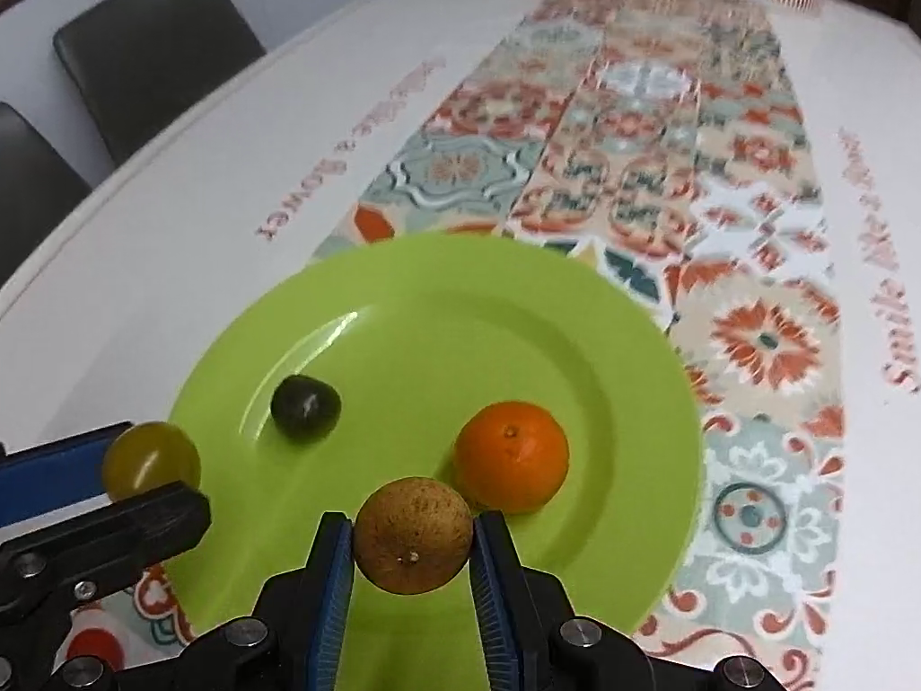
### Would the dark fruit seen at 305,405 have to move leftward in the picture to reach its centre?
no

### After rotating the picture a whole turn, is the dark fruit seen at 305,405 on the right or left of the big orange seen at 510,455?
left

